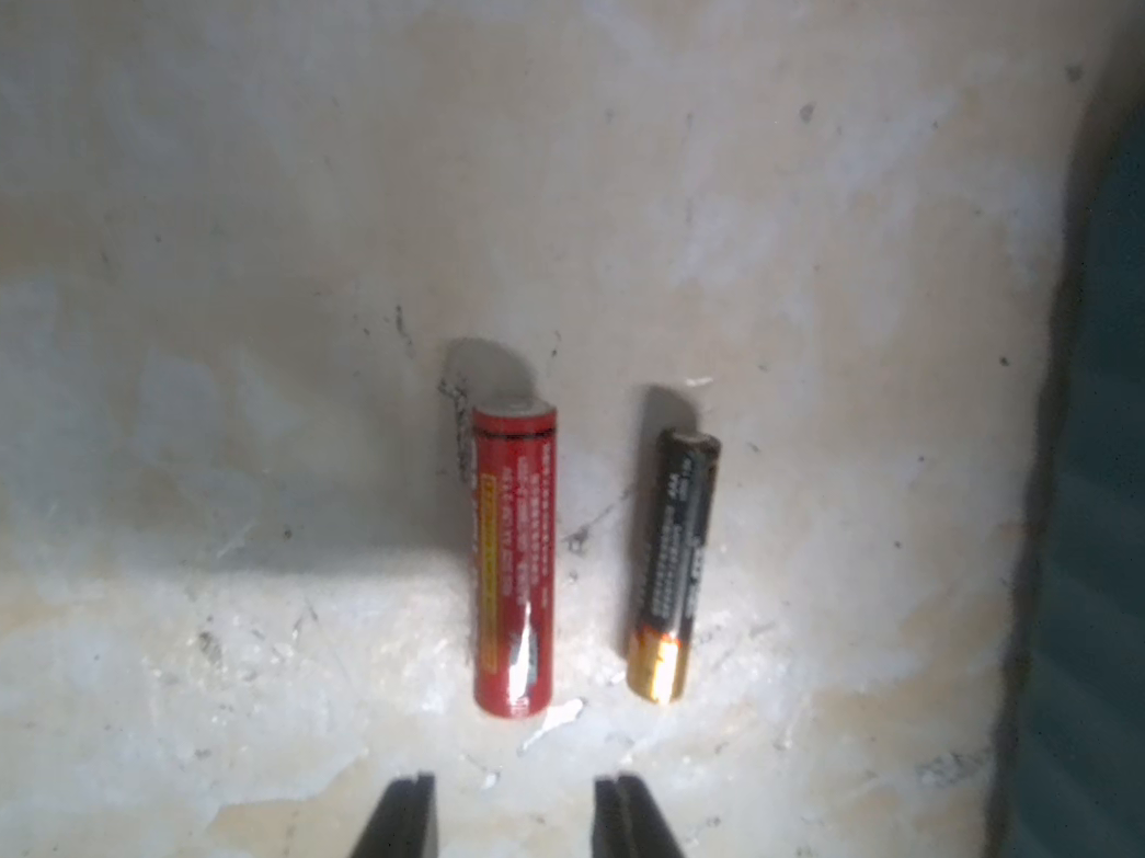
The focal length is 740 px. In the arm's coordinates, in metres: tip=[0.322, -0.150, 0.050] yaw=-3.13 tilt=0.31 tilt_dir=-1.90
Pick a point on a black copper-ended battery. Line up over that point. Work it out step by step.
Black copper-ended battery: pixel (673, 565)
Going straight down, the gripper lands at: (519, 705)
Error right in the picture ≈ 0.026 m
Error up in the picture ≈ 0.020 m
Picture right, in the arm's axes = (cos(yaw), sin(yaw)) = (cos(-3.13), sin(-3.13)) = (-1.000, -0.012)
Picture up, in the arm's axes = (-sin(yaw), cos(yaw)) = (0.012, -1.000)
Move = error right × picture right + error up × picture up = 0.026 × (-1.000, -0.012) + 0.020 × (0.012, -1.000) = (-0.026, -0.020) m
Goal = tip + move = (0.322, -0.150) + (-0.026, -0.020) = (0.296, -0.170) m
Distance to move = √((-0.026)² + (-0.020)²) = 0.033 m
Lined up already (within 0.02 m)? 0.033 ≥ 0.02, so no
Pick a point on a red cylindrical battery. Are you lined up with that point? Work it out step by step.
Red cylindrical battery: pixel (515, 561)
Going straight down, the gripper lands at: (519, 705)
Error right in the picture ≈ 0.000 m
Error up in the picture ≈ 0.023 m
Picture right, in the arm's axes = (cos(yaw), sin(yaw)) = (cos(-3.13), sin(-3.13)) = (-1.000, -0.012)
Picture up, in the arm's axes = (-sin(yaw), cos(yaw)) = (0.012, -1.000)
Move = error right × picture right + error up × picture up = 0.000 × (-1.000, -0.012) + 0.023 × (0.012, -1.000) = (0.000, -0.023) m
Goal = tip + move = (0.322, -0.150) + (0.000, -0.023) = (0.322, -0.173) m
Distance to move = √(0.000² + (-0.023)²) = 0.023 m
Lined up (within 0.02 m)? 0.023 ≥ 0.02, so no
